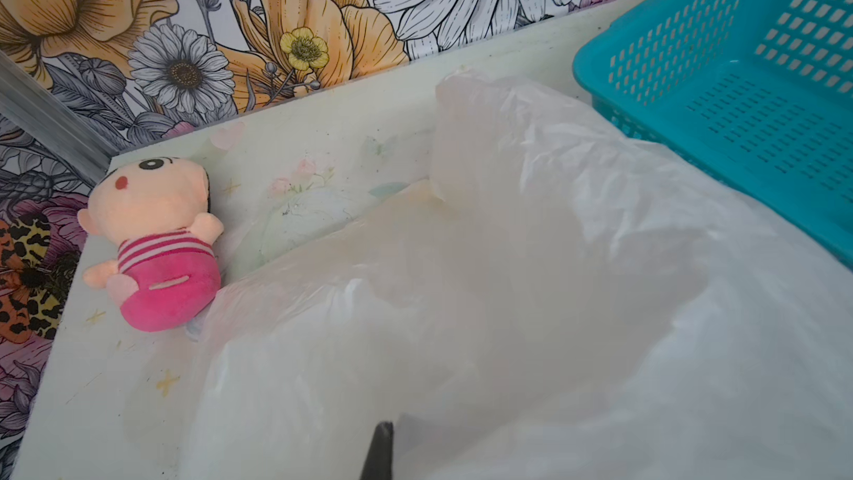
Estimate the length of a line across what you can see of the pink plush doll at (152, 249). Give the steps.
True span ~ 16.1 cm
Opposite edges: (144, 160), (161, 330)
Apparent span = sqrt((161 - 144)**2 + (330 - 160)**2) = 171 px
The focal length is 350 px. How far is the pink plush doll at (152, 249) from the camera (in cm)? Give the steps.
Distance = focal length * true span / apparent span = 350 * 16.1 / 171 = 33.0 cm
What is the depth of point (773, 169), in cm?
32.0
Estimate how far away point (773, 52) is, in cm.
35.9
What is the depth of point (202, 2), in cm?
41.4
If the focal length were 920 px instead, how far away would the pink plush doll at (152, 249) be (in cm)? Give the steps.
Distance = focal length * true span / apparent span = 920 * 16.1 / 171 = 86.6 cm
